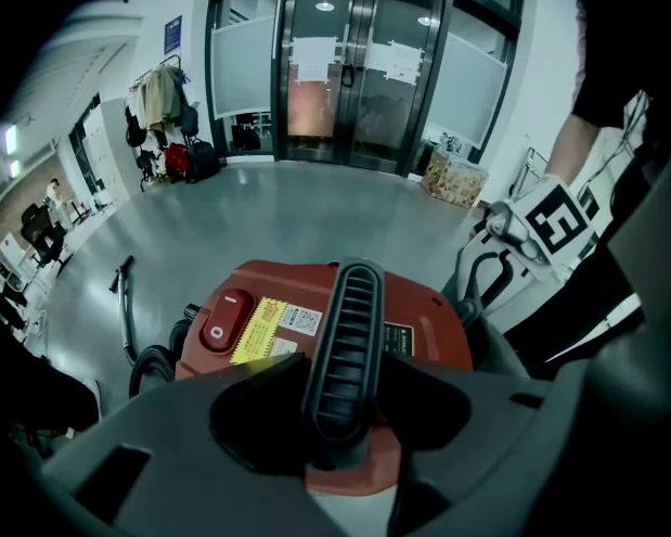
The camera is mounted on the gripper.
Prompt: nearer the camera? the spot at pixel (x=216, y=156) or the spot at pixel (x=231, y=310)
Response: The spot at pixel (x=231, y=310).

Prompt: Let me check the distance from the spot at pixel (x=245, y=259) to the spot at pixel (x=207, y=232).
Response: 413 mm.

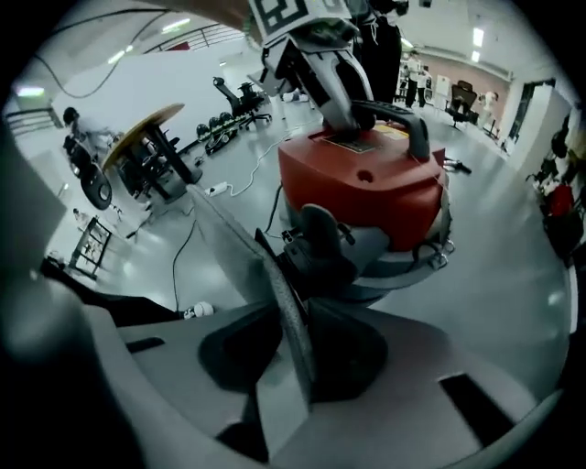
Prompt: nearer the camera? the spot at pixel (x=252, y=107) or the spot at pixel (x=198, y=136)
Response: The spot at pixel (x=252, y=107).

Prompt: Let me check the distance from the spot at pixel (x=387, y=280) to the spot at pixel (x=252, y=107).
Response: 3049 mm.

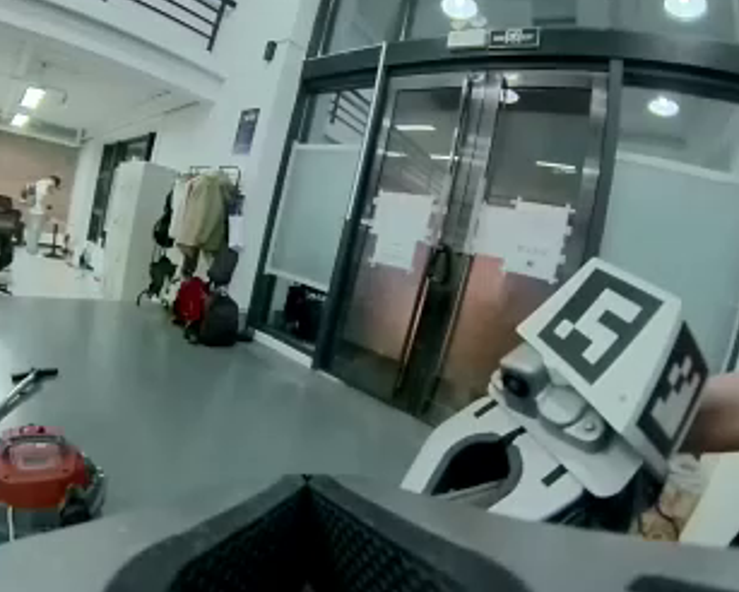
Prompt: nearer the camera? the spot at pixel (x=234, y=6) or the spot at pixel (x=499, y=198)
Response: The spot at pixel (x=499, y=198).

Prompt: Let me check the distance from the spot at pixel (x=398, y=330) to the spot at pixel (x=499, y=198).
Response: 1139 mm.

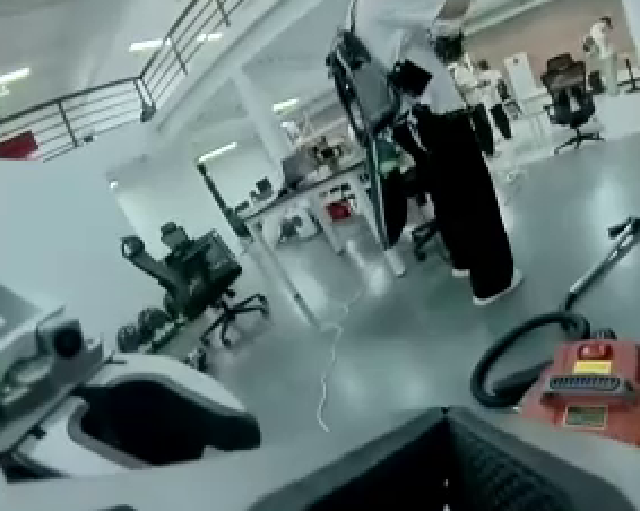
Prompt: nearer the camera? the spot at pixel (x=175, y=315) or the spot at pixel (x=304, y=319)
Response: The spot at pixel (x=304, y=319).

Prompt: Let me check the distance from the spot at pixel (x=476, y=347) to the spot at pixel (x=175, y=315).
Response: 3753 mm.

